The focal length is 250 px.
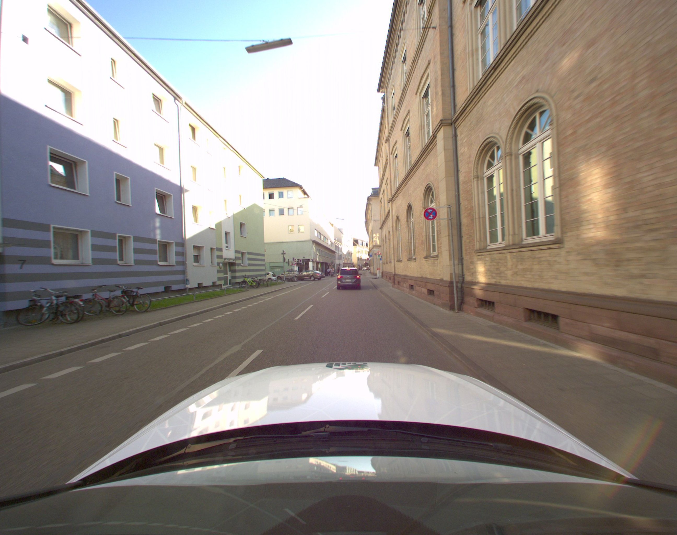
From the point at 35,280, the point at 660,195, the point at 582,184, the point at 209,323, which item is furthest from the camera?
the point at 35,280

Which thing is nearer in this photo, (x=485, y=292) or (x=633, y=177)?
(x=633, y=177)

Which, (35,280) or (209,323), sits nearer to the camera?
(209,323)

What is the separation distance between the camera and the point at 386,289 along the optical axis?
656 inches

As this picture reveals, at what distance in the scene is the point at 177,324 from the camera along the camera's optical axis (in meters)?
8.13

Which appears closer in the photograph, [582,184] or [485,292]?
[582,184]

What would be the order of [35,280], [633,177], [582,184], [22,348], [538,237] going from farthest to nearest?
1. [35,280]
2. [22,348]
3. [538,237]
4. [582,184]
5. [633,177]

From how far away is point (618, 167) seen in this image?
336cm

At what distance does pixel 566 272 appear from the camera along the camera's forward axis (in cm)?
425

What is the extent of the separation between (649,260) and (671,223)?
0.46 metres

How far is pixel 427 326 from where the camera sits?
617cm

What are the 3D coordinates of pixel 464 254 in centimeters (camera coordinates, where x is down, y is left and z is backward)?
(-36, -374, -784)

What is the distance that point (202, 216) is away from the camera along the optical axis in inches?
697

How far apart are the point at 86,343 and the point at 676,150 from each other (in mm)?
10637

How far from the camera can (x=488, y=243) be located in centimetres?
690

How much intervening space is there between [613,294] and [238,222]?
24.0 metres

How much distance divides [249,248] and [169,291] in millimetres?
10908

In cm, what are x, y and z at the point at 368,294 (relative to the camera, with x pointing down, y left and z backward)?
(164, -150, -1498)

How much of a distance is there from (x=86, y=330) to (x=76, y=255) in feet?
17.1

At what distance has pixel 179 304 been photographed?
11.8 metres

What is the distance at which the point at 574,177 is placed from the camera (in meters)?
3.99

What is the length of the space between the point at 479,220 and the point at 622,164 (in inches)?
145

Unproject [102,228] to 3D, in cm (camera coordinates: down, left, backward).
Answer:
(-154, 1014, -1067)
